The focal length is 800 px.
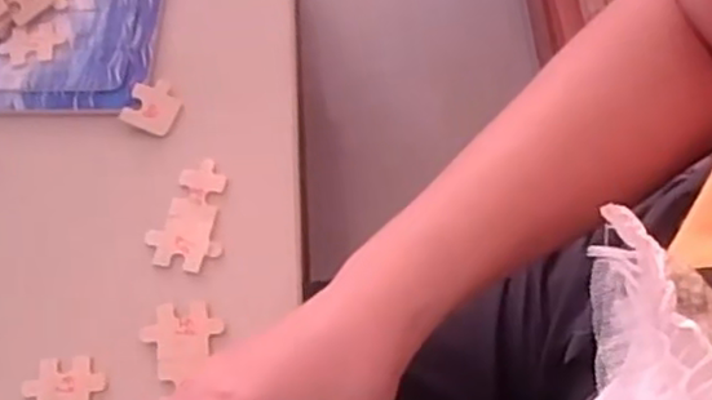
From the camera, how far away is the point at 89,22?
0.448m

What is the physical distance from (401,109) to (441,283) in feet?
2.990

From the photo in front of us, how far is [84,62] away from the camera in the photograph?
0.435m

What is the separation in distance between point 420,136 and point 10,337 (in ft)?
2.975

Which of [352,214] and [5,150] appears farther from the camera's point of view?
[352,214]

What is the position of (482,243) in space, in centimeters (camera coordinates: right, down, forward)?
(5.0, 1.7, 31.9)

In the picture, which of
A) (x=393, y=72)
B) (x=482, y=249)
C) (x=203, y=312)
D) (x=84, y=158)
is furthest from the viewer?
(x=393, y=72)

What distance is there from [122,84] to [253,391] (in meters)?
0.214

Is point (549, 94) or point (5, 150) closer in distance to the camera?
point (549, 94)

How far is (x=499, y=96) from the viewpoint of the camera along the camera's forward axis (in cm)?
124.8

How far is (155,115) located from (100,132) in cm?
3.1

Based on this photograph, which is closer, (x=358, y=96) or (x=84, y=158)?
(x=84, y=158)

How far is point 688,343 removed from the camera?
0.225 metres

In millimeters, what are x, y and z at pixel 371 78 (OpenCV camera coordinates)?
(22, -180, 1180)

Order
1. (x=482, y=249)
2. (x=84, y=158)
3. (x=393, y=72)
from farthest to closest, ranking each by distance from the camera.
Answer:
(x=393, y=72) > (x=84, y=158) > (x=482, y=249)

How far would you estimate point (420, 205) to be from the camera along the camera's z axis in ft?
1.078

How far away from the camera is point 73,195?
0.406 metres

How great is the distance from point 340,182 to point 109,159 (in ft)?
2.635

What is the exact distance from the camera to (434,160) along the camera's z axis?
1.238 meters

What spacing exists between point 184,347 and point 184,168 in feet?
0.314

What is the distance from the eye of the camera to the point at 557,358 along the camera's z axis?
0.424m

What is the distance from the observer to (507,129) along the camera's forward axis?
34.1cm

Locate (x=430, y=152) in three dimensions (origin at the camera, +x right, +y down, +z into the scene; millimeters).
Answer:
(115, -72, 1237)
